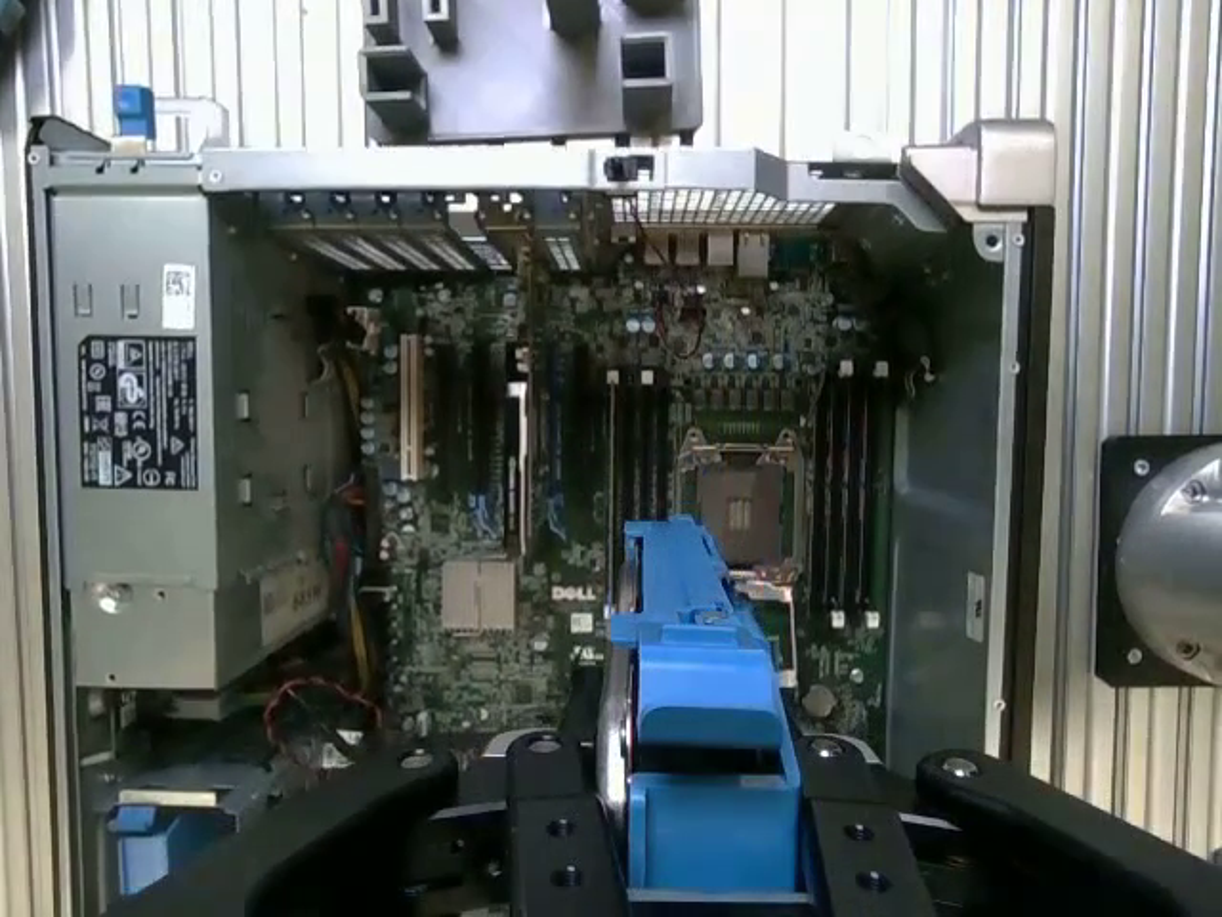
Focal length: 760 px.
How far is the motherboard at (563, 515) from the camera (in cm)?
46.3
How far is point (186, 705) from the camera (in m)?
0.385
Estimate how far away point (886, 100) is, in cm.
45.5
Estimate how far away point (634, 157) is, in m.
0.299
